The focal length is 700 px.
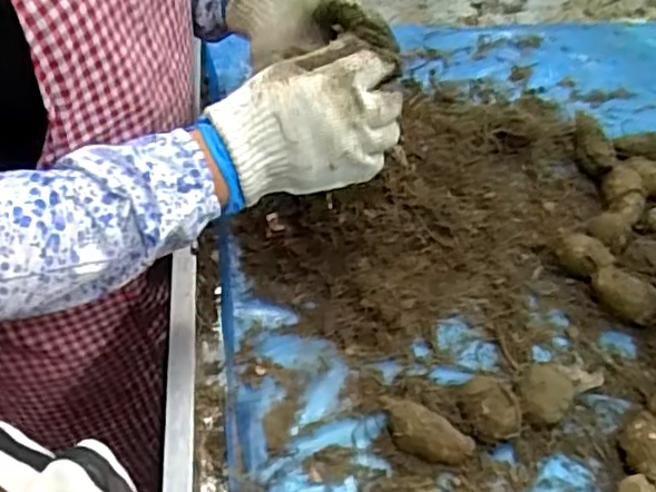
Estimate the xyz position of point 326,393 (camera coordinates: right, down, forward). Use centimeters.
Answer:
(-0.1, 11.0, 52.3)

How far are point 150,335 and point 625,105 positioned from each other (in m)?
0.541

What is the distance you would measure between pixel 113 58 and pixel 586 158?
1.427 ft

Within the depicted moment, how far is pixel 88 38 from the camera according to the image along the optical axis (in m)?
0.420

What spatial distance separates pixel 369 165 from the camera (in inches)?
19.09

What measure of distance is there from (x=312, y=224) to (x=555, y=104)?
323 mm

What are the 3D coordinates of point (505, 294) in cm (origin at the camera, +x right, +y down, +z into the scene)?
(14.7, 4.0, 58.3)

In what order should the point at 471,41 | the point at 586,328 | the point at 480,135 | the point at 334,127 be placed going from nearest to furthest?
1. the point at 334,127
2. the point at 586,328
3. the point at 480,135
4. the point at 471,41

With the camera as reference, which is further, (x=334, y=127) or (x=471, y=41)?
(x=471, y=41)

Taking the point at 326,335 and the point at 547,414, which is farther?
the point at 326,335

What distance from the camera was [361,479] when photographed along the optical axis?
0.490 meters

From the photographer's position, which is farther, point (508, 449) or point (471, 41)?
point (471, 41)

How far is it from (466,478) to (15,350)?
0.367 m

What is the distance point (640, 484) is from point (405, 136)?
0.362m

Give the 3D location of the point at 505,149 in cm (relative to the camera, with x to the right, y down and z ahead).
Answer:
(17.1, -9.3, 68.2)

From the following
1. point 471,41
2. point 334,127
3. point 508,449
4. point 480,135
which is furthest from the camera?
point 471,41

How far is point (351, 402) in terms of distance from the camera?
0.522m

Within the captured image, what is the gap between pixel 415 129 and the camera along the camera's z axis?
68.7 centimetres

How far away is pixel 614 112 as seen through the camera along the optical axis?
738 mm

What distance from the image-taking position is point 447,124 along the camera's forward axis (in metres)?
0.709

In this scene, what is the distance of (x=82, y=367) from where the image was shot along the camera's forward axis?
610mm

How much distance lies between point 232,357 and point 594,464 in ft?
0.913

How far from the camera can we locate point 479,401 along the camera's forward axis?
49.0 cm
